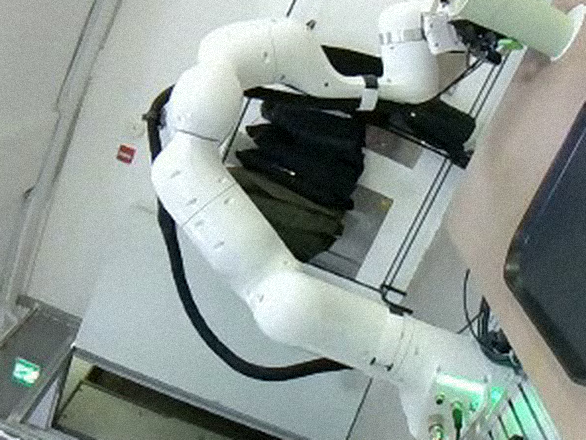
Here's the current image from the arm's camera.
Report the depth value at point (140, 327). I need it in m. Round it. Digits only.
4.5
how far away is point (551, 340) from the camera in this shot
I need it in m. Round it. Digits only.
0.6
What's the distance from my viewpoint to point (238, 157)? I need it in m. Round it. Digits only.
4.3
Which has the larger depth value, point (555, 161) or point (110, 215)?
point (110, 215)
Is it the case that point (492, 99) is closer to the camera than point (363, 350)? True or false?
False.
